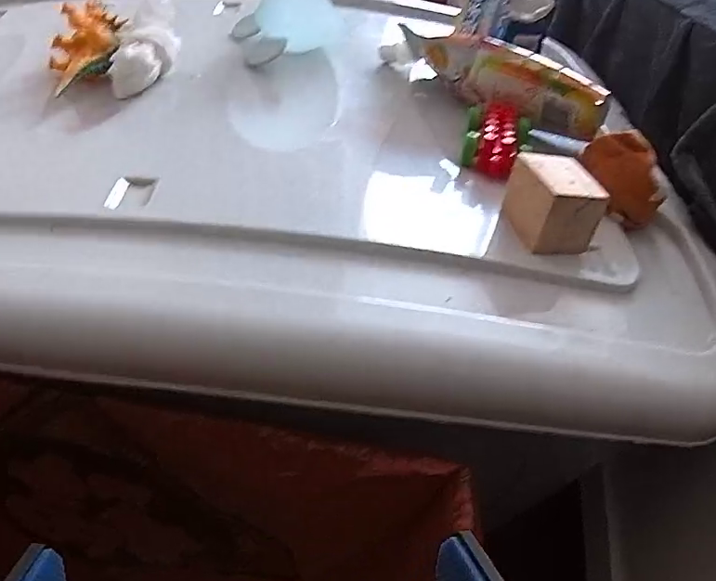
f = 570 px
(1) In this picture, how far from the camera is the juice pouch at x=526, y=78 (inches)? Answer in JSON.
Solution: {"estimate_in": 12.9}
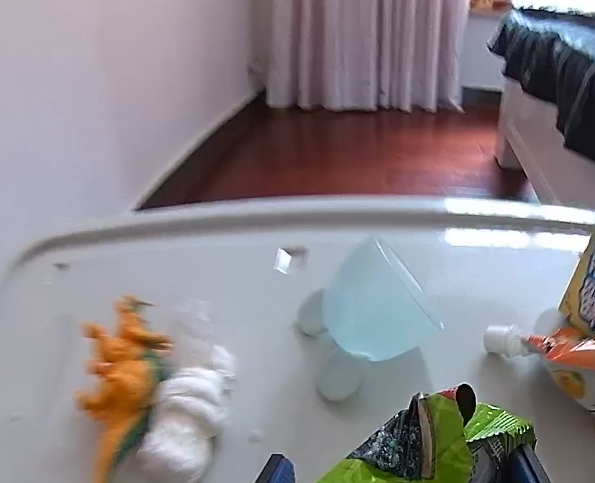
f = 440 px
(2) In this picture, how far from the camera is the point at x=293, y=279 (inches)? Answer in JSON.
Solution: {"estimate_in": 12.0}
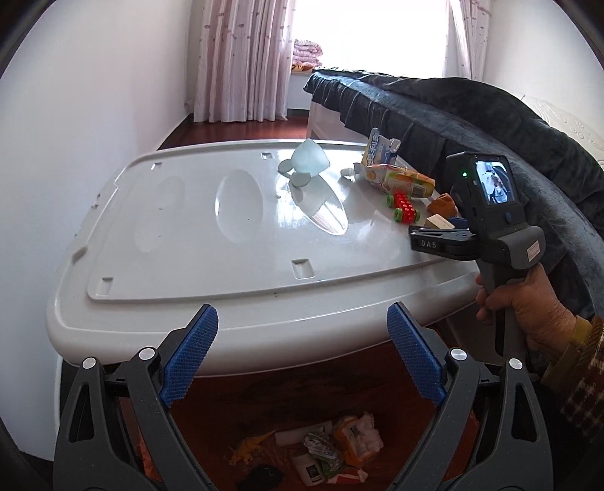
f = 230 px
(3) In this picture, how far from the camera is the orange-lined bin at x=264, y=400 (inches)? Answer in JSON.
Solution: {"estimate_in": 11.1}
